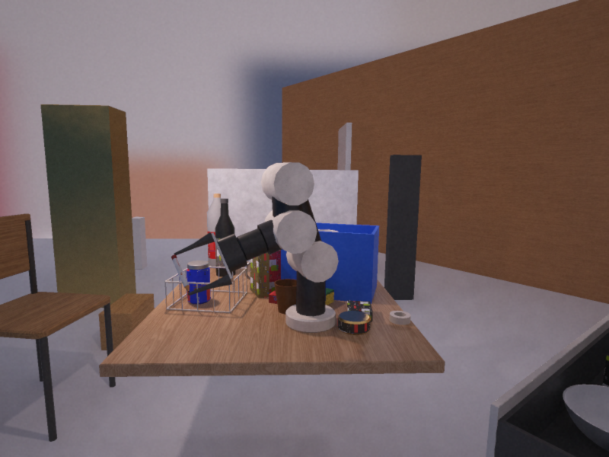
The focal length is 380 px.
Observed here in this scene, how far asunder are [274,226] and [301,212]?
73 millimetres

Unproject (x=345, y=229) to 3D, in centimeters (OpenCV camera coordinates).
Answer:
(14.7, 0.4, 135.9)

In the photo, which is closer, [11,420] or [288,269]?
[288,269]

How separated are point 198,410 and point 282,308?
939 millimetres

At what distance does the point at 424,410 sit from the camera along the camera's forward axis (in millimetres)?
1702

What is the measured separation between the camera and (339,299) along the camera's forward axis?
47.30 inches

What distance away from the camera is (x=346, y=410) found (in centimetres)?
169.6

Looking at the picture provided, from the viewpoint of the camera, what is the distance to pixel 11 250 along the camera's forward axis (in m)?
1.71

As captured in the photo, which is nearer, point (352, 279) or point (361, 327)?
point (361, 327)

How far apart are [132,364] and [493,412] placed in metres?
0.69

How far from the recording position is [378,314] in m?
1.08

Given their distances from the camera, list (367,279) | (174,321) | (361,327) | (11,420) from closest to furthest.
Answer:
(361,327) < (174,321) < (367,279) < (11,420)

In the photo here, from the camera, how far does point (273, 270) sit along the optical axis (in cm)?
127.0

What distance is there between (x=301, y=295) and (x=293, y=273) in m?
0.26

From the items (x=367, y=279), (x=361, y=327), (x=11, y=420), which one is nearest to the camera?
(x=361, y=327)

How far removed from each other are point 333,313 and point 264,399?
1.00 m

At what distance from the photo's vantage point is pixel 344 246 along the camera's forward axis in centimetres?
117.2

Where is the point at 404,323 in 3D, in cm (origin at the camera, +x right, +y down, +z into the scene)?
(27.0, 25.6, 101.4)

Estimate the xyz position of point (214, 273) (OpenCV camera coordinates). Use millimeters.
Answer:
(-360, 181, 1499)

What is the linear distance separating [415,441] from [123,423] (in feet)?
3.98

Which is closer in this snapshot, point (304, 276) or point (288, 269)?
point (304, 276)

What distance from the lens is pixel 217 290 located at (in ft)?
4.18

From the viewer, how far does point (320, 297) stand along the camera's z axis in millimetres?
975
